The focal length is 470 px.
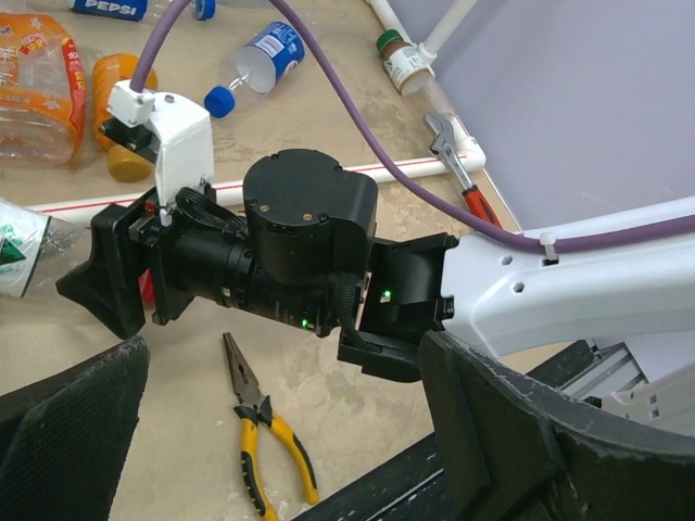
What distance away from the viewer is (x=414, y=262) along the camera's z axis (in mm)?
277

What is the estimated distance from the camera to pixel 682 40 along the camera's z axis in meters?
0.574

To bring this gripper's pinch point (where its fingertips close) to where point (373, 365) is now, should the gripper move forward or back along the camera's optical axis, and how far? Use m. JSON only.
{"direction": "forward", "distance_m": 0.125}

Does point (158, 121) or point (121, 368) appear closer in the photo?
point (121, 368)

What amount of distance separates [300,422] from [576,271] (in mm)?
283

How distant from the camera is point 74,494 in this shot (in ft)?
0.306

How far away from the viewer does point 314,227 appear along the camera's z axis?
0.751 ft

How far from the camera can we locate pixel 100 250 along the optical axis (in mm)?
275

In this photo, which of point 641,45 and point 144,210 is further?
point 641,45

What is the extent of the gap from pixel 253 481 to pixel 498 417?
1.080ft

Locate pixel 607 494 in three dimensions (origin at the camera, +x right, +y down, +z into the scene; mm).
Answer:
(34, 31, 64)

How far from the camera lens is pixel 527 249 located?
0.256 metres

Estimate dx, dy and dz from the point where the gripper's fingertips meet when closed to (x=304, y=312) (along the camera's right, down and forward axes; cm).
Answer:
(-0.9, 0.6, 13.9)

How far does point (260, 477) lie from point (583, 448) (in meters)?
0.363

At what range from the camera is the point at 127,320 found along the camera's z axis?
310 millimetres

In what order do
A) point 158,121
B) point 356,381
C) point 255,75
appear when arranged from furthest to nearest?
point 255,75, point 356,381, point 158,121

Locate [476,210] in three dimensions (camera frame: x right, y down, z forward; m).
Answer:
(0.174, -0.069, 0.652)

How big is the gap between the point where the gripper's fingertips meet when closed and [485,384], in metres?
0.065

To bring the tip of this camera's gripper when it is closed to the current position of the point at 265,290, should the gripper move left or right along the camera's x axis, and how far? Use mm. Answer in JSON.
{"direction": "left", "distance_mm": 33}

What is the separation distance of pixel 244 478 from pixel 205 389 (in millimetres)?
80

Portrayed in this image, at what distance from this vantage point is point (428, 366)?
14.4 cm

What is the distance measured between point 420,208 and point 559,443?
0.571 meters

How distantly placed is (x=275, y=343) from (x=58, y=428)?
1.199 ft

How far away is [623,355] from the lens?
2.278 feet

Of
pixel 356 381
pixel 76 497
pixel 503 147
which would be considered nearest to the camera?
pixel 76 497

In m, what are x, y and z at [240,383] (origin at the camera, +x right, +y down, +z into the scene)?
(-0.094, 0.108, 0.404)
